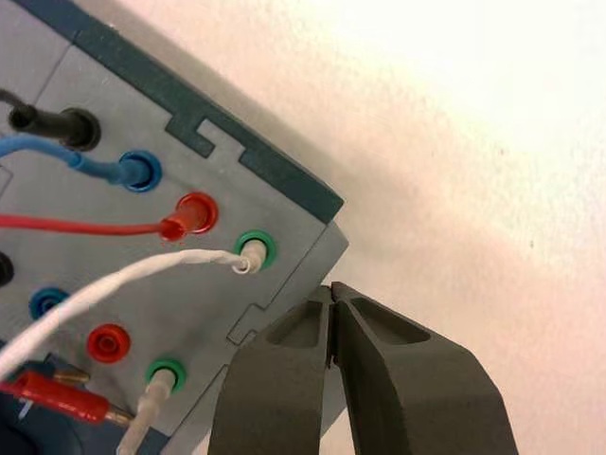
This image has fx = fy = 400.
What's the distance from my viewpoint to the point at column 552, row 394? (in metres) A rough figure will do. 0.24 m
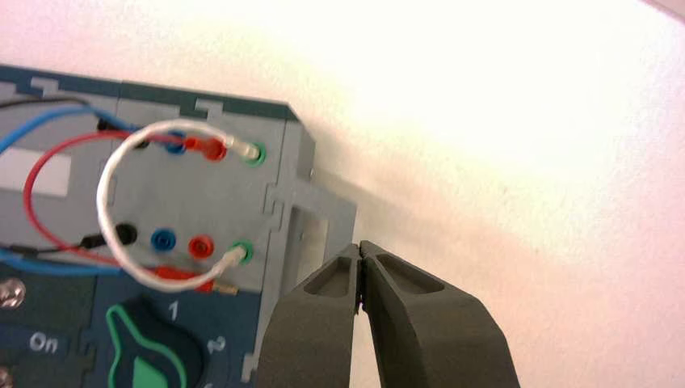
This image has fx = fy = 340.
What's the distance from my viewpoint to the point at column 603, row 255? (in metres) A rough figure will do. 0.28 m
